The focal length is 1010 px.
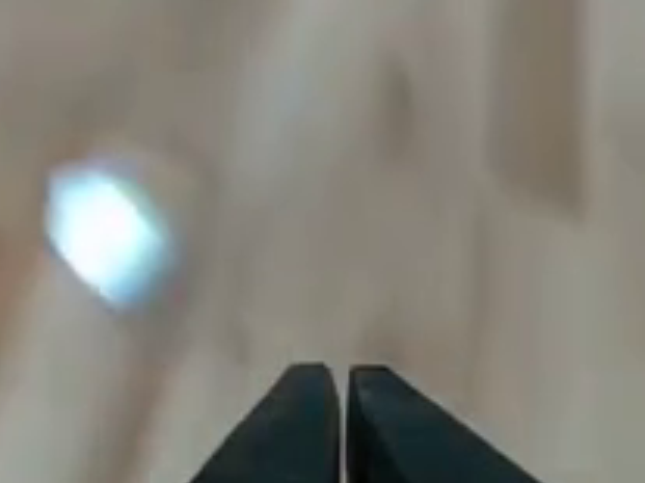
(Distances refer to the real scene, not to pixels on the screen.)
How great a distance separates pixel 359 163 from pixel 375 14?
8.5cm

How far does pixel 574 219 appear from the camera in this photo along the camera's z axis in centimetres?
38.7

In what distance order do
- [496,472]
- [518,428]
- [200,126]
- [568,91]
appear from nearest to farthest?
[496,472] < [518,428] < [200,126] < [568,91]

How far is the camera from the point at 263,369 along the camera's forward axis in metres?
0.302

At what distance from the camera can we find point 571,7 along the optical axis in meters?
0.469

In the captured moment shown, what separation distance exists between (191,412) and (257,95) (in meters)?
0.131

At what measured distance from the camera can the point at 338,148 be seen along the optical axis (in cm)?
36.6

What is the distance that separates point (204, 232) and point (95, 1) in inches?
4.16

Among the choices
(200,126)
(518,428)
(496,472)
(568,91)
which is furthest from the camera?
(568,91)

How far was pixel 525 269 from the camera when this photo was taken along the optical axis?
36.3 centimetres

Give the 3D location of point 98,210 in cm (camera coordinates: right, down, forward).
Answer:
(-7.1, -1.0, 31.4)

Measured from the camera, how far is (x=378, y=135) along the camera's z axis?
0.376 meters

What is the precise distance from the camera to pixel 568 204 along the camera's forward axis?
0.390 m

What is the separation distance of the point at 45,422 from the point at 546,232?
7.79 inches

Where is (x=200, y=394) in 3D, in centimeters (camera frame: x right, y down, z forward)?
(-3.5, 4.4, 29.0)

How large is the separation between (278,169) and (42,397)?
0.120 metres

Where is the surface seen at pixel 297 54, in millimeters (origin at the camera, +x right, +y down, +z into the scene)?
(-10, -71, 387)

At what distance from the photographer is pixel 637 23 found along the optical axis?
0.478 m

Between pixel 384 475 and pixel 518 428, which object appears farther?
pixel 518 428

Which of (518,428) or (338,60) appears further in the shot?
(338,60)

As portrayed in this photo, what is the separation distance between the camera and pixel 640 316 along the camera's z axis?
1.210ft

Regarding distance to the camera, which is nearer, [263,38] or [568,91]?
[263,38]

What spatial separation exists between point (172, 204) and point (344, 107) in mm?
87
